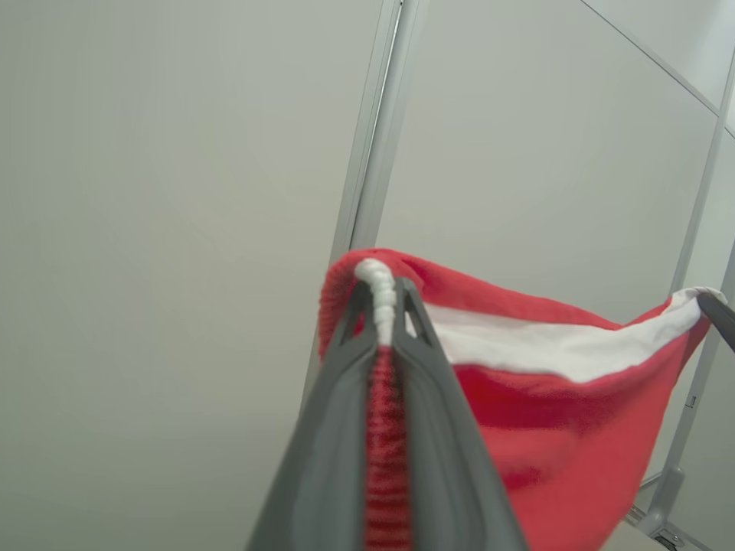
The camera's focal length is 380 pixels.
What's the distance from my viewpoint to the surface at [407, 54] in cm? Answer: Around 54 centimeters
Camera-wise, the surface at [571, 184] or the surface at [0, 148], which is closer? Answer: The surface at [0, 148]
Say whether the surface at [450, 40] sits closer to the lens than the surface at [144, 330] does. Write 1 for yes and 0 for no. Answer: 0
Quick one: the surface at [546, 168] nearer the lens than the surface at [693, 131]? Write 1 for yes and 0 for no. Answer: 1
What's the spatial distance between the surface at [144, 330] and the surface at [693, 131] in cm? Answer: Around 128 centimeters
